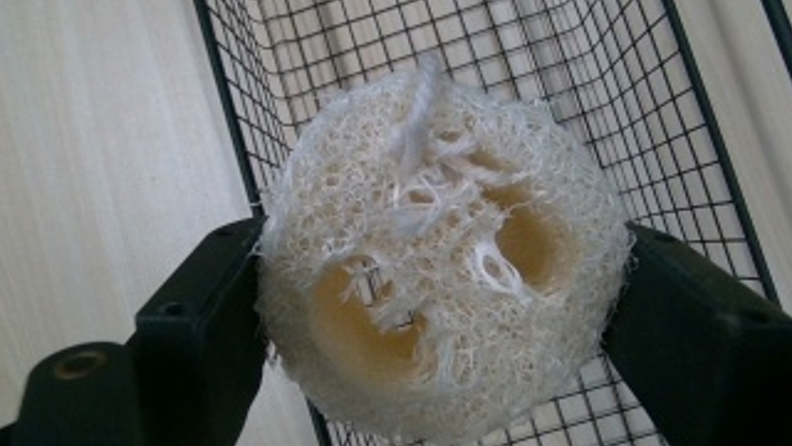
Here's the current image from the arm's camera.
(1) What's the range from the camera to the pale loofah sponge near <446, 244> in cm? Number only.
Solution: 7.9
(2) How wide does the hand have to open to take the pale loofah sponge near <446, 244> in cm? Number only.
Solution: 5.6
